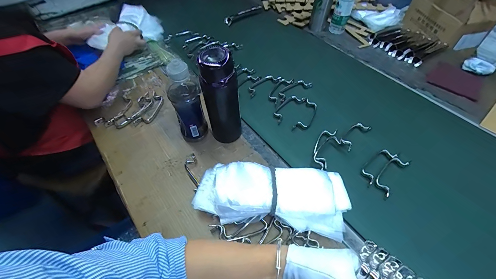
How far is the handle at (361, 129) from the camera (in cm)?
60.2
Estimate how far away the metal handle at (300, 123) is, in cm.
65.0
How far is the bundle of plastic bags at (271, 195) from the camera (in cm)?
48.0
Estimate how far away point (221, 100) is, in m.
0.491
